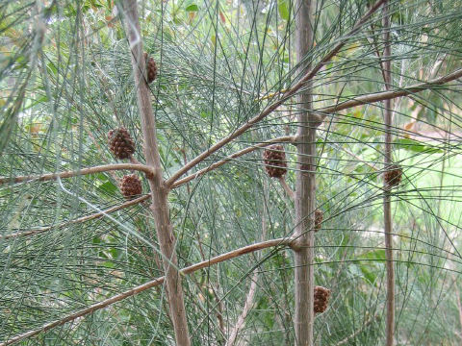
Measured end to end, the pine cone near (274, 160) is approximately 2.6 centimetres.
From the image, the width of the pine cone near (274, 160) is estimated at 1.6 centimetres.
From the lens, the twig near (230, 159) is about 60.0 centimetres away.
